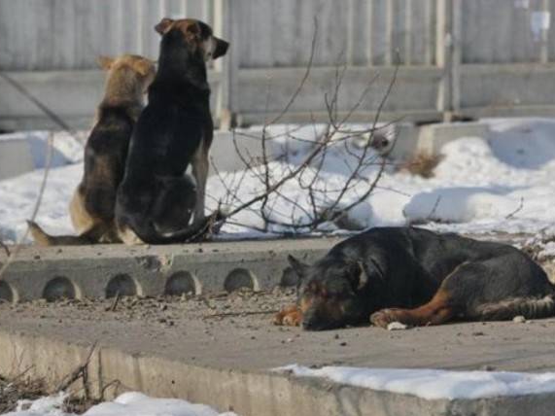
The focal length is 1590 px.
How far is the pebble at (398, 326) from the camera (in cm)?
723.8
